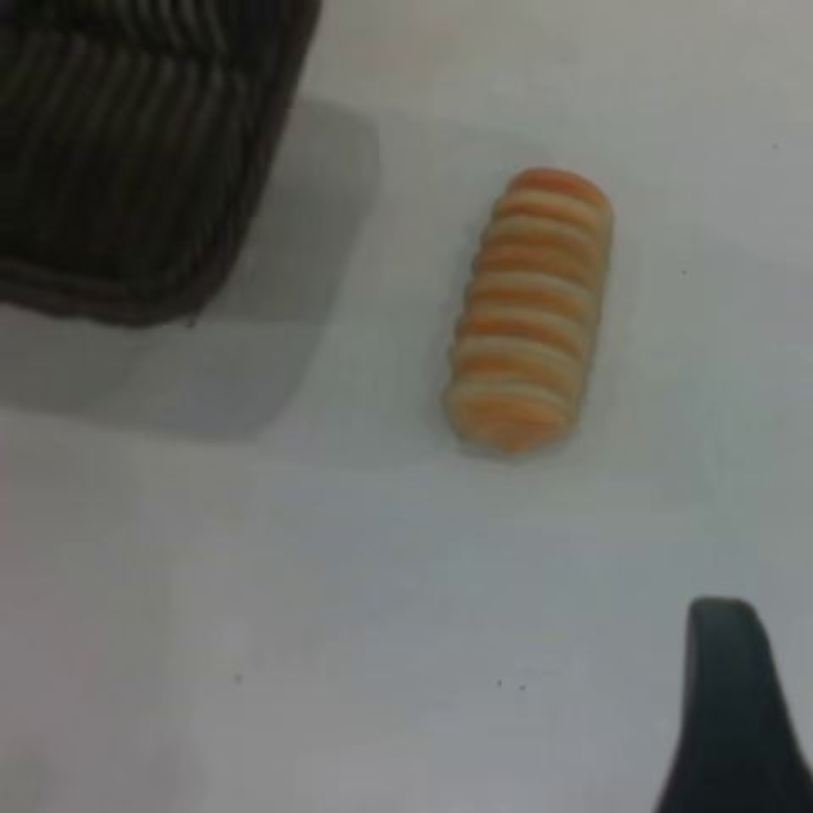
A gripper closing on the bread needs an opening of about 6.4 cm.
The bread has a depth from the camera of 46.6 cm.
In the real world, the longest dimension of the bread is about 14.3 cm.
